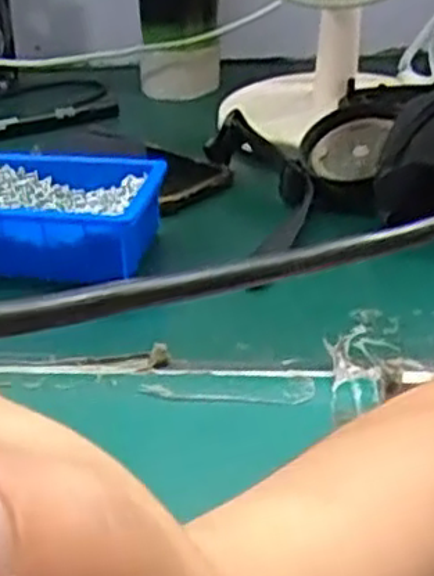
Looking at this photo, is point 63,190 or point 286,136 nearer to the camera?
point 63,190

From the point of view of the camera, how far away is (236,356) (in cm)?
46.2

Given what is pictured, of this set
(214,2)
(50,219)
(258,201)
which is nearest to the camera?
(50,219)

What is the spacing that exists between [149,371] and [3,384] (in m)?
0.079

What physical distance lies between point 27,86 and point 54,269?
0.458 metres

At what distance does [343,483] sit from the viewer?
0.217m

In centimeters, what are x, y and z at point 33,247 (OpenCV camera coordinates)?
(-11.7, -2.6, 52.8)

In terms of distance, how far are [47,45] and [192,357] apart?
68.3 cm

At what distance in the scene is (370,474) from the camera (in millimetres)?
223

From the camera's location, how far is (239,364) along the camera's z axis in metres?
0.453

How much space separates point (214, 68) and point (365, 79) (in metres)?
0.156

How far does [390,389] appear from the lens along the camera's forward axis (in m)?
0.431

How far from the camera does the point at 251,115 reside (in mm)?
744

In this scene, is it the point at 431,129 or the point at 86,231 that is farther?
the point at 431,129

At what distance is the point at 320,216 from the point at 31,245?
0.688 ft

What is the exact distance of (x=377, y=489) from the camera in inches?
8.42

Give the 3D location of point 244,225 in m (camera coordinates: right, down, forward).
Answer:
(0.020, -0.047, 0.661)

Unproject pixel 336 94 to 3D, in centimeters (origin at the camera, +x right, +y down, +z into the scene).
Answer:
(10.2, -16.6, 77.8)

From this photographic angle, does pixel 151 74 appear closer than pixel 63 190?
No

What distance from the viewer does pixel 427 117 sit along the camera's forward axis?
0.590 m

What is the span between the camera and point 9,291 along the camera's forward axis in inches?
21.19

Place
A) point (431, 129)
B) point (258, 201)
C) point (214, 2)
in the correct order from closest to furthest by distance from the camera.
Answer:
point (431, 129)
point (258, 201)
point (214, 2)

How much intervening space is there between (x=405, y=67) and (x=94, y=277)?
1.362ft
